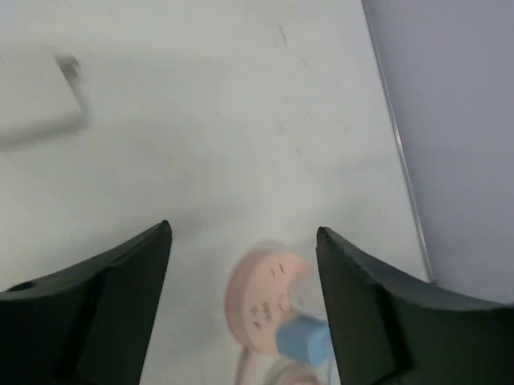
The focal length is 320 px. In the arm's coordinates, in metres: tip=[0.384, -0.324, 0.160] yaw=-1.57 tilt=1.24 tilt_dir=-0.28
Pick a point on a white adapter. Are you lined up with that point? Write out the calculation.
White adapter: pixel (40, 104)
Spot straight below the gripper: (139, 249)
Gap right in the picture ≈ -0.085 m
Gap up in the picture ≈ 0.087 m
Picture right, in the arm's axes = (cos(yaw), sin(yaw)) = (cos(-1.57), sin(-1.57)) = (0.001, -1.000)
Picture up, in the arm's axes = (-sin(yaw), cos(yaw)) = (1.000, 0.001)
Move = gap right * picture right + gap up * picture up = -0.085 * (0.001, -1.000) + 0.087 * (1.000, 0.001) = (0.087, 0.085) m
Target = tip + move = (0.384, -0.324) + (0.087, 0.085) = (0.471, -0.239) m
Distance to move = sqrt(0.087^2 + 0.085^2) = 0.122 m
Lined up (within 0.02 m)? 0.122 >= 0.02, so no
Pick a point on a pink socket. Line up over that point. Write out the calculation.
Pink socket: pixel (258, 306)
Spot straight below the gripper: (139, 249)
Gap right in the picture ≈ 0.106 m
Gap up in the picture ≈ -0.047 m
Picture right, in the arm's axes = (cos(yaw), sin(yaw)) = (cos(-1.57), sin(-1.57)) = (0.001, -1.000)
Picture up, in the arm's axes = (-sin(yaw), cos(yaw)) = (1.000, 0.001)
Move = gap right * picture right + gap up * picture up = 0.106 * (0.001, -1.000) + (-0.047) * (1.000, 0.001) = (-0.047, -0.106) m
Target = tip + move = (0.384, -0.324) + (-0.047, -0.106) = (0.337, -0.430) m
Distance to move = sqrt((-0.047)^2 + (-0.106)^2) = 0.116 m
Lined up to begin with (within 0.02 m)? 0.116 >= 0.02, so no
